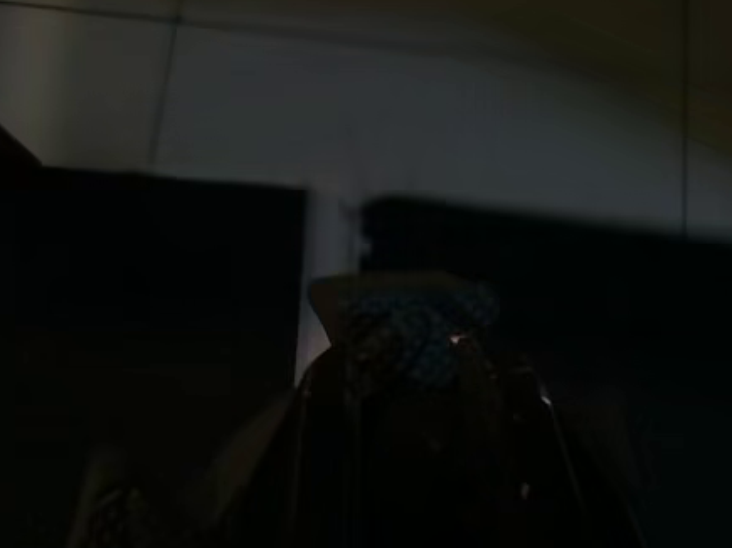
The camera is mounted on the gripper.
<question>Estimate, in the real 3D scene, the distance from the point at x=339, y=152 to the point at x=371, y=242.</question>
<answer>11.2 cm.</answer>
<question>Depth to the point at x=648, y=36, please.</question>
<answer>83.8 cm.</answer>
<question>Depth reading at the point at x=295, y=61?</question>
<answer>78.7 cm.</answer>
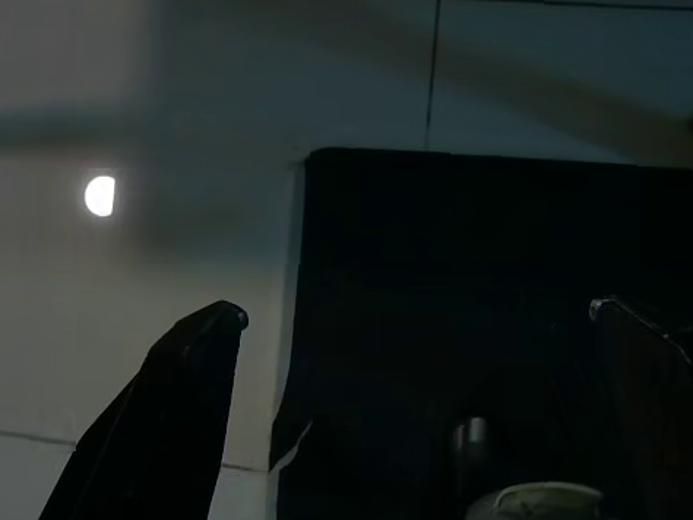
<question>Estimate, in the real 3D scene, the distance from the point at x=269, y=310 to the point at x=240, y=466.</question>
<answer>18.6 cm.</answer>
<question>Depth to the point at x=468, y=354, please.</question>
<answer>68.2 cm.</answer>
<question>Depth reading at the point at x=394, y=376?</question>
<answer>69.2 cm.</answer>
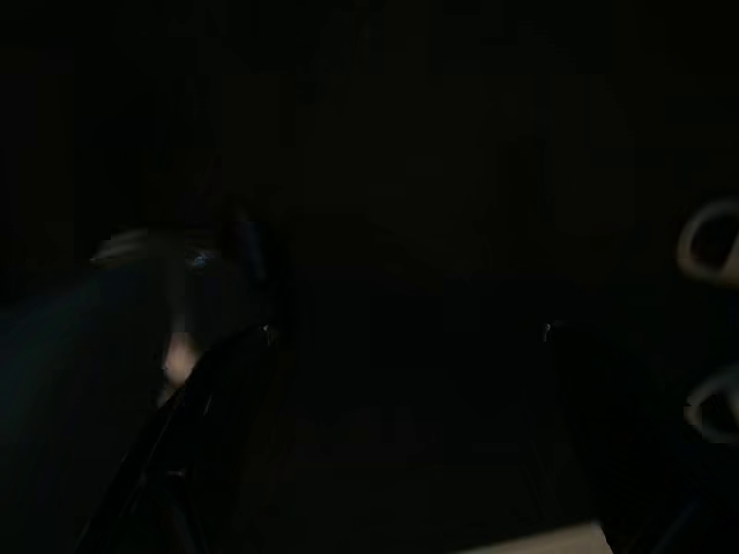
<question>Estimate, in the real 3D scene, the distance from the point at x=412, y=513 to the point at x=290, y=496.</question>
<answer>21.8 cm.</answer>
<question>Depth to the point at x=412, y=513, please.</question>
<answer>82.1 cm.</answer>
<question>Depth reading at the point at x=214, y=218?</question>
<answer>63.4 cm.</answer>
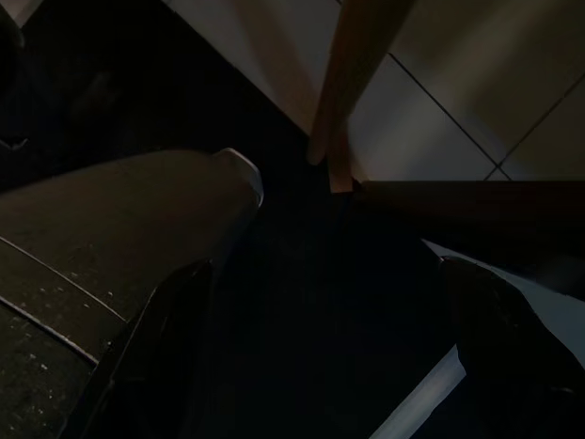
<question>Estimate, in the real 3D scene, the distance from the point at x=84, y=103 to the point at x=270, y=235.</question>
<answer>37.8 cm.</answer>
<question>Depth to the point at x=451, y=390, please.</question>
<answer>69.8 cm.</answer>
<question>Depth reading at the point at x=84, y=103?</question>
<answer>62.3 cm.</answer>
